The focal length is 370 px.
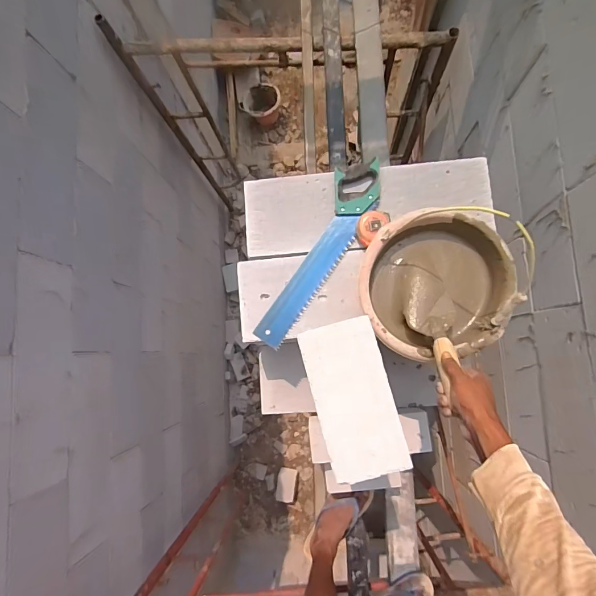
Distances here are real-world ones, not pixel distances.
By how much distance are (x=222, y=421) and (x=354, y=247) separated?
2.044 m

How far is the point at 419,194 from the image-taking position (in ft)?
3.143

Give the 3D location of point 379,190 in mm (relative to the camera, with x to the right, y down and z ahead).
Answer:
(205, -268, 953)

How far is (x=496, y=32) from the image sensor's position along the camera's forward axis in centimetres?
122.0

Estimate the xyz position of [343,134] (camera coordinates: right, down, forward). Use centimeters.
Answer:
(15.8, -56.4, 131.7)

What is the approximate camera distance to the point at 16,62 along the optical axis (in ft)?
3.325

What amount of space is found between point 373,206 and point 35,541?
4.008 ft

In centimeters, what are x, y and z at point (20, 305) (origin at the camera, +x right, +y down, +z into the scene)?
(-69.9, 2.0, 94.7)

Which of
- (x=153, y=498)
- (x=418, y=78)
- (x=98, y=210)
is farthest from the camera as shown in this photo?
(x=418, y=78)

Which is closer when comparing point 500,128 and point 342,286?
point 342,286

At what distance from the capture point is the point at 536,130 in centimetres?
98.0

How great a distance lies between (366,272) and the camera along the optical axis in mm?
717

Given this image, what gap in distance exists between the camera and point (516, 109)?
1.091 metres

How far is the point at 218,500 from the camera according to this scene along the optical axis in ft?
7.651

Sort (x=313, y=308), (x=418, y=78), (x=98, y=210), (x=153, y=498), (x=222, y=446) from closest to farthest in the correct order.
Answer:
(x=313, y=308) → (x=98, y=210) → (x=153, y=498) → (x=418, y=78) → (x=222, y=446)

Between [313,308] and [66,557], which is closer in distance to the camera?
[313,308]

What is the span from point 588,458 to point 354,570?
29.08 inches

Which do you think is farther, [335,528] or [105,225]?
[105,225]

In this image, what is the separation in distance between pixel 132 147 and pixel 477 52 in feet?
4.629

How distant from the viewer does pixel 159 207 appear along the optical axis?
1.853 m

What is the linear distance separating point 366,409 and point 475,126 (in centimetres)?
131.4

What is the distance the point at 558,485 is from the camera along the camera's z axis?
3.090 ft

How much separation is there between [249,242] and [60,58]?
0.907m
